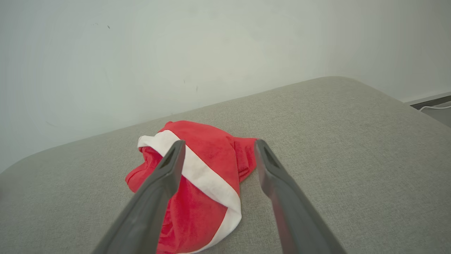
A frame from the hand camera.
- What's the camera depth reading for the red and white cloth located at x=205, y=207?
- 7.2 inches.
